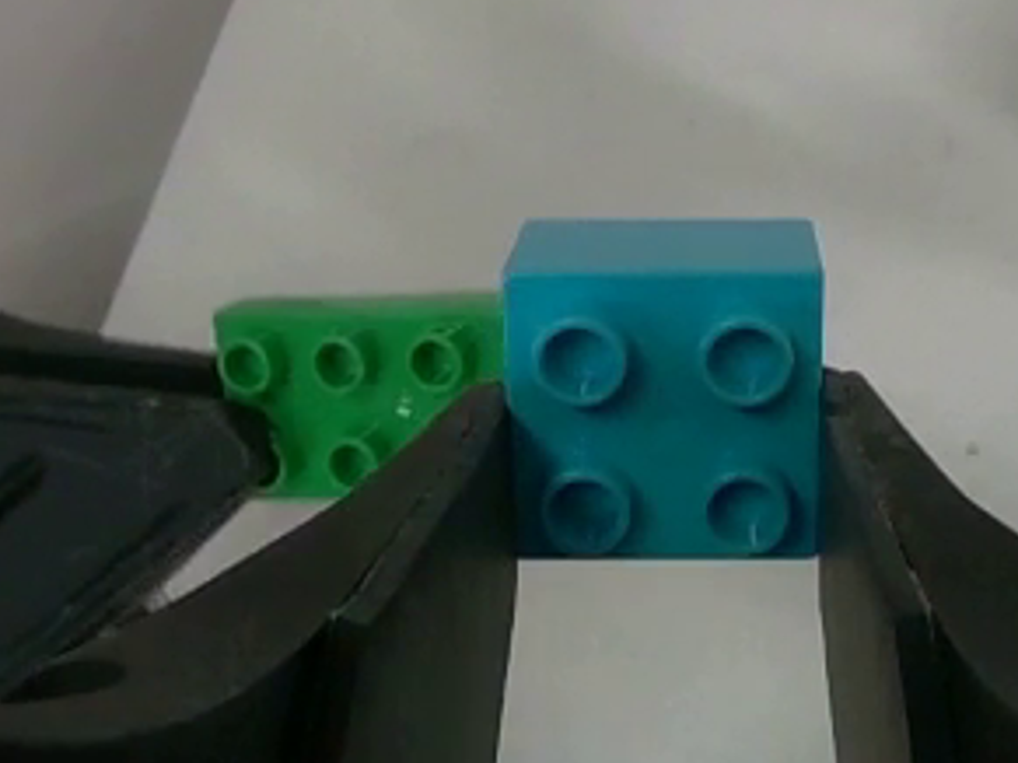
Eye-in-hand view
1. Would the cyan brick at <662, 341> take up less of the picture if it were relocated to the small green studded plastic brick at <344, 376>'s position? Answer in JSON.
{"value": "yes"}
2. After swapping the cyan brick at <662, 341> with the small green studded plastic brick at <344, 376>, is the cyan brick at <662, 341> on the left or right side of the small green studded plastic brick at <344, 376>, as seen by the camera? Answer in JSON.
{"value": "left"}
3. Pulled directly away from the camera, would the cyan brick at <662, 341> lead the way ahead of the small green studded plastic brick at <344, 376>? Answer in JSON.
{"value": "no"}
4. If the small green studded plastic brick at <344, 376> were turned to face the cyan brick at <662, 341>, would it be facing to the right or left in the photo? Answer in JSON.
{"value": "right"}
